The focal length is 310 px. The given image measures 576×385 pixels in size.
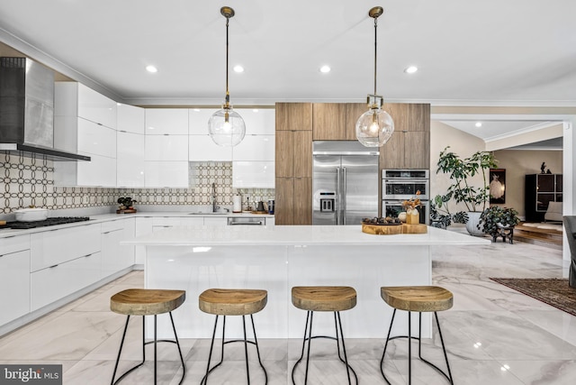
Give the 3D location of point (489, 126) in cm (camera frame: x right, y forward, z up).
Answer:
(548, 842, 179)

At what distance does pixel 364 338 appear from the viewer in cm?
251

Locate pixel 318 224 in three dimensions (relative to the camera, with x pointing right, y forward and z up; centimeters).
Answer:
(44, 453, -46)

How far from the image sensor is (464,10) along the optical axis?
2641 mm

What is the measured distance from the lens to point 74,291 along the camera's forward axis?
3.34 metres

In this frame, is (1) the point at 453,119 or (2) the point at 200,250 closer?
(2) the point at 200,250

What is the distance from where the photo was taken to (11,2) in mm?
2539

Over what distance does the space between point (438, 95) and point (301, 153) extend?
2342mm

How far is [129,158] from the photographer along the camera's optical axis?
461 centimetres

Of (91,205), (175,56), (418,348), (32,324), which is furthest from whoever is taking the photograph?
(91,205)

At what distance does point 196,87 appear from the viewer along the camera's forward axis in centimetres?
452

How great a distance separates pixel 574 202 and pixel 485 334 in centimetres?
411

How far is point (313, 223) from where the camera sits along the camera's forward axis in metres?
4.55

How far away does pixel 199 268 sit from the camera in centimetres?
246

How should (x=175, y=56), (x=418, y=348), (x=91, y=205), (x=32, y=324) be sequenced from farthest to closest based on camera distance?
1. (x=91, y=205)
2. (x=175, y=56)
3. (x=32, y=324)
4. (x=418, y=348)

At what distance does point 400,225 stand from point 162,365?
6.61 feet

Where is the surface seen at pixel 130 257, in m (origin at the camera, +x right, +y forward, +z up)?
(-2.28, 4.49, -0.94)

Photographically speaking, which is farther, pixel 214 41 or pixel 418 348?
pixel 214 41

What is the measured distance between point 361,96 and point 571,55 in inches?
97.2

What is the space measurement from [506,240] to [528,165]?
481cm

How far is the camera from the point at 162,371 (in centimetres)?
209

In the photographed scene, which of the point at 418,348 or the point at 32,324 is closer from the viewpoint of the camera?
the point at 418,348

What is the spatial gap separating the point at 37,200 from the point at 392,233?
3.85m
